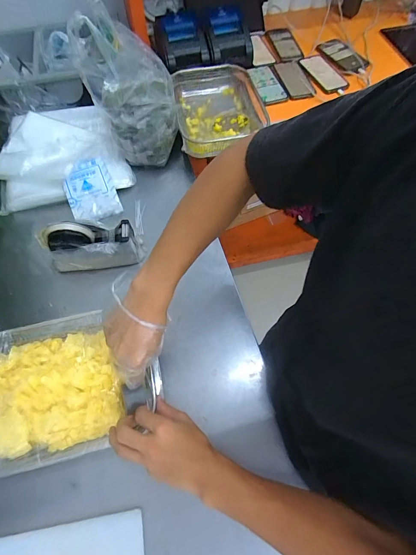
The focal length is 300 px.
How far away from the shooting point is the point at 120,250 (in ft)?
1.908

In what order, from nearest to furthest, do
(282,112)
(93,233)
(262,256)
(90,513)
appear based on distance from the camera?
1. (90,513)
2. (93,233)
3. (282,112)
4. (262,256)

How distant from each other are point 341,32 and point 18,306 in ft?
4.028

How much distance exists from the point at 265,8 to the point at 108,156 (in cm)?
78.8

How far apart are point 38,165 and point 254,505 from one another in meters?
0.760

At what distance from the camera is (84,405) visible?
0.461m

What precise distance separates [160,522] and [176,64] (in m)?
1.071

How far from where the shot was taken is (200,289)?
601mm

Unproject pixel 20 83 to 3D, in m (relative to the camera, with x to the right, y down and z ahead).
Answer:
(-0.495, -0.513, 0.794)

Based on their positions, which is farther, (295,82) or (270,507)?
(295,82)

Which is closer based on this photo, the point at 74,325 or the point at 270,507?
the point at 270,507

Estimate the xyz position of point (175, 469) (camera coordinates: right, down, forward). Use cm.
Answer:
(-4.0, 23.3, 36.4)

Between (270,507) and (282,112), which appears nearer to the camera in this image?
(270,507)

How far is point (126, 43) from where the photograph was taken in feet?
2.103

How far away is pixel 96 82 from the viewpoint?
0.659 meters

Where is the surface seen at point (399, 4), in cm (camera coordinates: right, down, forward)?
(64.8, -92.3, 101.5)

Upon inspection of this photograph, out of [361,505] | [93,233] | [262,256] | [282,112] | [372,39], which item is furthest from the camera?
[262,256]

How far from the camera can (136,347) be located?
38.6 centimetres

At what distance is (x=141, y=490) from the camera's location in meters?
0.450

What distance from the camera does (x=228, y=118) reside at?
0.782m

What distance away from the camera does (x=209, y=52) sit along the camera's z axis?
876 mm

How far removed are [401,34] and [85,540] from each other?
58.34 inches

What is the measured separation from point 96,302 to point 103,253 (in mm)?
105
